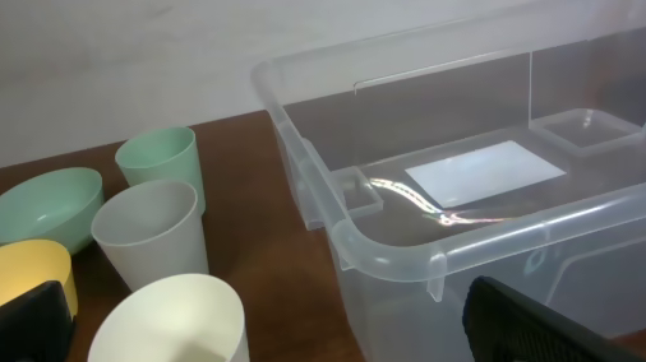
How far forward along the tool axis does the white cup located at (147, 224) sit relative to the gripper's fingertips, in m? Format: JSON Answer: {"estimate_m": 0.202}
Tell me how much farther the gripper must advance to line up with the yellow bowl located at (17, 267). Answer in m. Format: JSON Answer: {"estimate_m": 0.193}
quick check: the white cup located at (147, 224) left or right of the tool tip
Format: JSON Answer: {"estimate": "left"}
